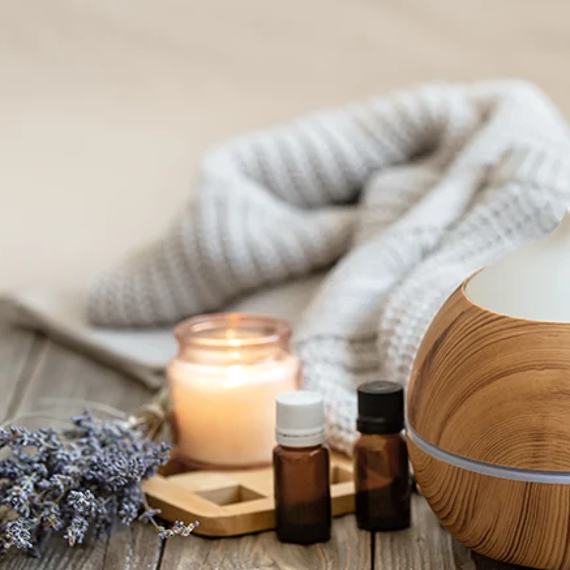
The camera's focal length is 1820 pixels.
What's the glass candle jar's width?
(a) 6.9 cm
(b) 10.6 cm

a

How much does the amber bottle with white cap at x=301, y=470 measure along its longest side?
(a) 2.1 cm
(b) 4.0 cm
(c) 13.8 cm
(d) 7.4 cm

d

6 cm: is the amber bottle with white cap at x=301, y=470 wider than that?
(a) Yes
(b) No

b

Could you estimate how far the lavender sprig is from the camera?
(a) 87.8 cm
(b) 183.3 cm
(c) 42.0 cm
(d) 382.8 cm

a

